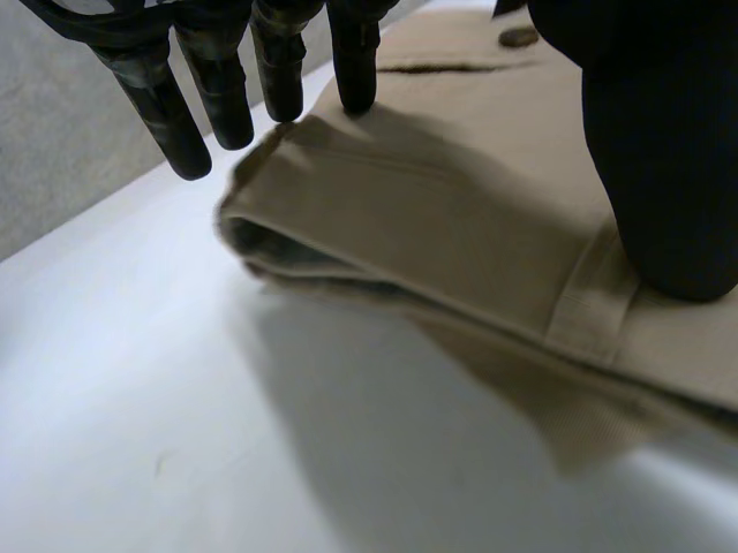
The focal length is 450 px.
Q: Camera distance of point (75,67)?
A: Looks like 0.519 metres.
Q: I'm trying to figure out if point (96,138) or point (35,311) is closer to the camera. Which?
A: Pretty sure it's point (35,311).
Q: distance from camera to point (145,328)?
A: Estimated at 0.247 metres.
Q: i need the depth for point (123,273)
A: The depth is 0.322 metres.
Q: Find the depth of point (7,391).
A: Roughly 0.253 metres.
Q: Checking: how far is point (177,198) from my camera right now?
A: Around 0.414 metres.
